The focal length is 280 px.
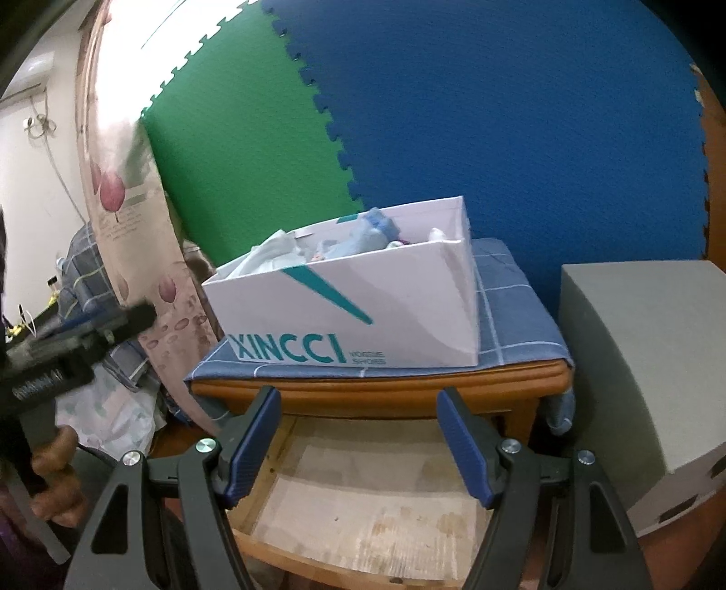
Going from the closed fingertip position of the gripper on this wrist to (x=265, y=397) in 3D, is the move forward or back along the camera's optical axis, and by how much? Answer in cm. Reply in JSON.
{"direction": "back", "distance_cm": 2.4}

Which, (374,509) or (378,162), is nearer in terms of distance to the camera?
(374,509)

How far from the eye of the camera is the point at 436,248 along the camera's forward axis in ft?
0.61

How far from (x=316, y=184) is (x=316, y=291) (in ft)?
1.57

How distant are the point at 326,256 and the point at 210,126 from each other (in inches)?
24.02

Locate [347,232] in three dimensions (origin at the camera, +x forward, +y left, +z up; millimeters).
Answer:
(435, 16, 131)

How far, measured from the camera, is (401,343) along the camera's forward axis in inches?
9.23

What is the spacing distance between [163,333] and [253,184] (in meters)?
0.51

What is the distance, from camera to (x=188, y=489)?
55 millimetres

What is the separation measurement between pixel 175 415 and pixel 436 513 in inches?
44.19

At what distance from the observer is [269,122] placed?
53.0 centimetres

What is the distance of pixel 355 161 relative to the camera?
0.55 m

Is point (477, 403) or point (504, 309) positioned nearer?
point (477, 403)

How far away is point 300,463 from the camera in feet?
1.42

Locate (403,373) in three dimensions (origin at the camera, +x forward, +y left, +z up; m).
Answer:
(0.244, -0.041, -0.054)

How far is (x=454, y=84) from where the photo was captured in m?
0.38

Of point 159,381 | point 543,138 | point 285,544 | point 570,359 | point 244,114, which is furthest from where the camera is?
point 159,381

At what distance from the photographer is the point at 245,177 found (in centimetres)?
64.6

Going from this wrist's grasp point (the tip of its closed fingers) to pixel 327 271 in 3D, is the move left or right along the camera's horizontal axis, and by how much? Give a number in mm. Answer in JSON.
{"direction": "left", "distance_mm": 24}

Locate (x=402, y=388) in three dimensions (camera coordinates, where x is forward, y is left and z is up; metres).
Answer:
(0.240, -0.040, -0.066)

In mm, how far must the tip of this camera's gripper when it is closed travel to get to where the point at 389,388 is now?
123

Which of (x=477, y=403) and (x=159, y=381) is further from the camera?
(x=159, y=381)

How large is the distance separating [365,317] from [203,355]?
69.3 centimetres

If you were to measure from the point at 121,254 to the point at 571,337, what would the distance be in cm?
107.8

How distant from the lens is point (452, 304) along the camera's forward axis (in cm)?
20.2

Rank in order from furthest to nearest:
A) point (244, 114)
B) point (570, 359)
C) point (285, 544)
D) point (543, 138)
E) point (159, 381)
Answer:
1. point (159, 381)
2. point (244, 114)
3. point (543, 138)
4. point (285, 544)
5. point (570, 359)

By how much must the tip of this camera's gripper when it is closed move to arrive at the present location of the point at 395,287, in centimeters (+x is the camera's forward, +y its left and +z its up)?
(7.9, -2.8, 5.6)
